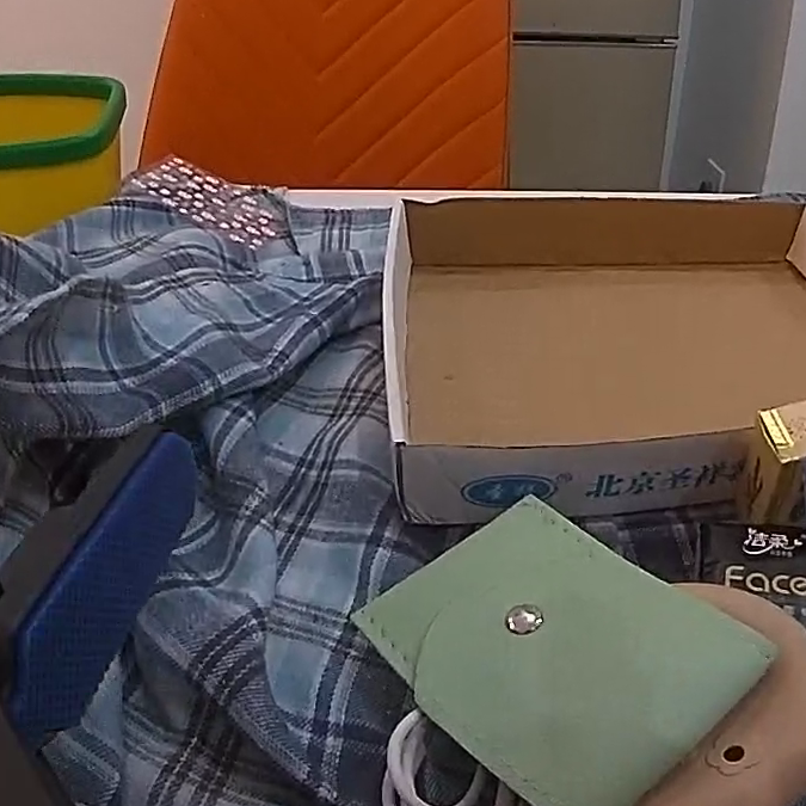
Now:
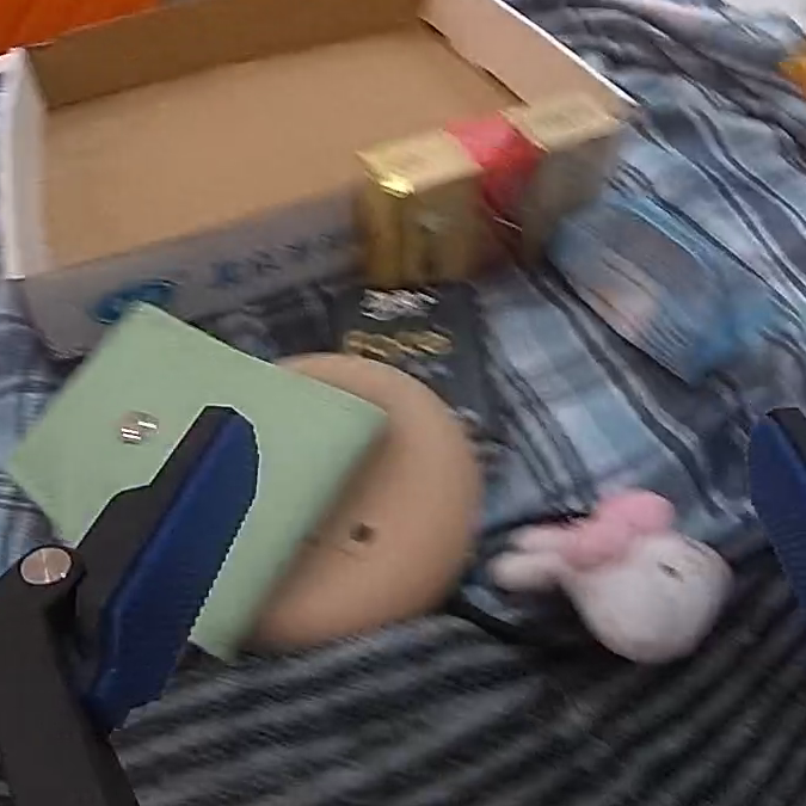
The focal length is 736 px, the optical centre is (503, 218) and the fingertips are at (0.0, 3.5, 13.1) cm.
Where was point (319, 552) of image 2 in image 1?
[692, 765]
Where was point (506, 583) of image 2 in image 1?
out of view
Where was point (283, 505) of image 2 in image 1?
[672, 720]
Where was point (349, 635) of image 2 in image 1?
out of view
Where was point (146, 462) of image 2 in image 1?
[531, 655]
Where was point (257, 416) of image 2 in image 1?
[654, 634]
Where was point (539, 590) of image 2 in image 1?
out of view
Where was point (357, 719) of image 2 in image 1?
out of view
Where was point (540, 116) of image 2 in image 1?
out of view
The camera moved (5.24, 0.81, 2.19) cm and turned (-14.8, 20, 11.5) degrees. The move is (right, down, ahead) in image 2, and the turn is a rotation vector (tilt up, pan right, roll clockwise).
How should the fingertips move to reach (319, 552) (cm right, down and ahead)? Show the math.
In image 1: (692, 765)
Lens distortion: too large to triangulate
Depth ~ 14.9 cm
Right of the camera ~ -4.1 cm
Down from the camera ~ 7.5 cm
From the fingertips = (right, down, depth) - fingertips = (-4.1, 7.5, 14.9) - (0.0, 3.5, 13.1) = (-4.1, 4.0, 1.8) cm
Would closing now pinch that exact spot? no
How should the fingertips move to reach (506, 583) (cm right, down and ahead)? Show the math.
In image 1: out of view, so can't triangulate
Depth ~ 15.1 cm
Right of the camera ~ 0.1 cm
Down from the camera ~ 8.2 cm
From the fingertips = (right, down, depth) - fingertips = (0.1, 8.2, 15.1) - (0.0, 3.5, 13.1) = (0.1, 4.7, 2.0) cm
Would closing now pinch that exact spot? no
